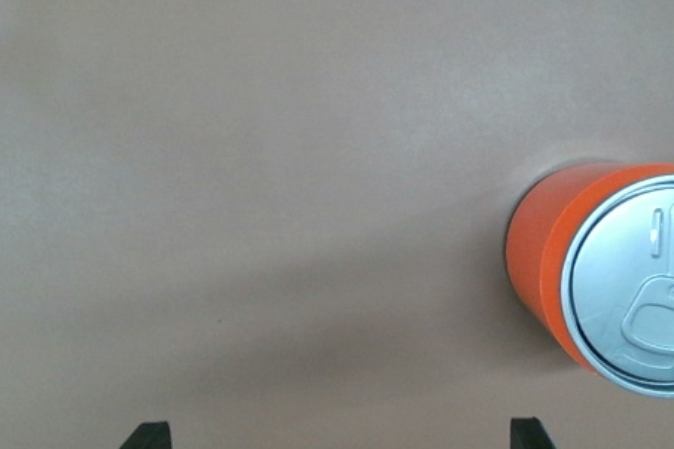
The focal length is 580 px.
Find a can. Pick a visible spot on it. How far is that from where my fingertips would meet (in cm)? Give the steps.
Where the fingertips would meet: at (342, 428), depth ≈ 16.4 cm
Can: at (652, 268), depth ≈ 41.6 cm
Ahead = object depth - fingertip depth = 41.6 - 16.4 = 25.2 cm
Right of the fingertips ≈ 20.8 cm
Down from the fingertips ≈ -2.4 cm
Total distance = √(ahead² + right² + down²) = √(25.2² + 20.8² + (-2.4)²) = 32.8 cm
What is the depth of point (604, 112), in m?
0.59
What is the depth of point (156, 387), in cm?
66.0
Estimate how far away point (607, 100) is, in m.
0.59
